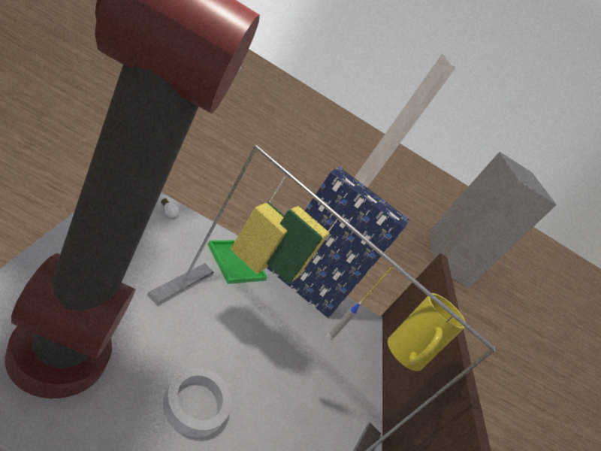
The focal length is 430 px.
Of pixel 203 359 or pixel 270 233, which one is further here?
pixel 203 359

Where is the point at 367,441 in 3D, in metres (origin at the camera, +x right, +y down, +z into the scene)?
(0.126, 0.404, 0.811)

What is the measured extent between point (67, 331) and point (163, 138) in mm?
293

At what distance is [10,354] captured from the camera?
0.591 m

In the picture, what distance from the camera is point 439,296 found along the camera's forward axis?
69.1cm

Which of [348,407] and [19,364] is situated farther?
[348,407]

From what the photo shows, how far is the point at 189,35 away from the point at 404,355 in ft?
1.760

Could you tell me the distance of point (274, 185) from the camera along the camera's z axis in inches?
115.23

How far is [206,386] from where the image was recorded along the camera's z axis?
2.424 ft

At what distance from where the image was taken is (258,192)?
275.6 centimetres

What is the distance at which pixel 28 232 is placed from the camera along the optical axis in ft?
5.463

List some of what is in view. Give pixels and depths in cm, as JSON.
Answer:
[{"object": "bulb", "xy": [170, 208], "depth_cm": 100.1}, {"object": "tray", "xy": [233, 264], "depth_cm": 100.5}, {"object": "mug", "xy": [424, 333], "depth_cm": 65.2}]

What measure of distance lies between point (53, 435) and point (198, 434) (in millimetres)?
198

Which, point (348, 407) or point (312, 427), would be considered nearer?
point (312, 427)

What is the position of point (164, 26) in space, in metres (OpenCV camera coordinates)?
(-0.114, -0.167, 0.364)

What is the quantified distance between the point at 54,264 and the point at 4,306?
0.192 m

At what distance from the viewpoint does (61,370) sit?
60.8cm

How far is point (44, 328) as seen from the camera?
54.5 cm
